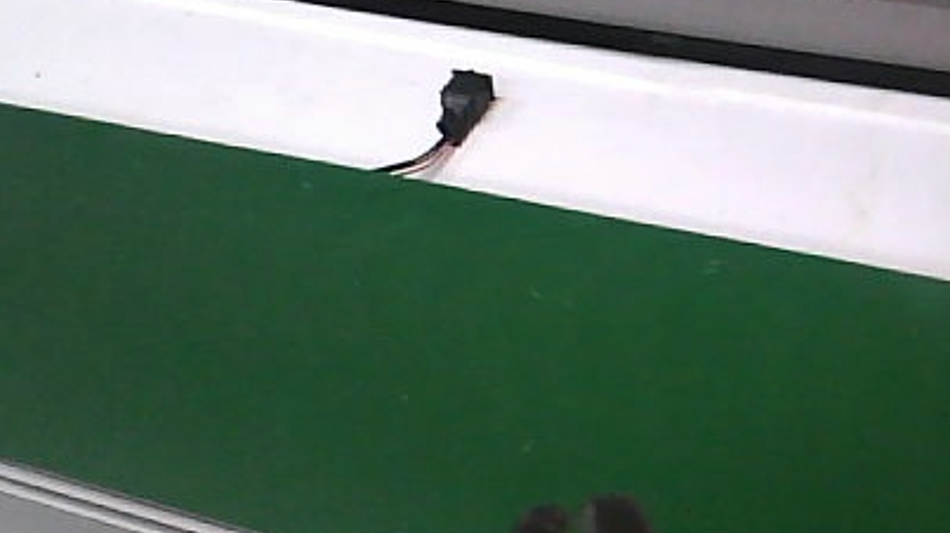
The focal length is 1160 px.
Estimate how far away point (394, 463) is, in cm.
34.8
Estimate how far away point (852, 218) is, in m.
0.492
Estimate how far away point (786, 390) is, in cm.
35.3
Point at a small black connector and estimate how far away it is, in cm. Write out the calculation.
Location: (470, 90)
Opposite edges: (440, 136), (482, 73)
Span in pixels = √((482 − 440)² + (136 − 73)²) = 76 px
True span ≈ 3.8 cm
Distance from the camera = focal length × true span / span in pixels = 1160 × 3.8 / 76 = 58.0 cm
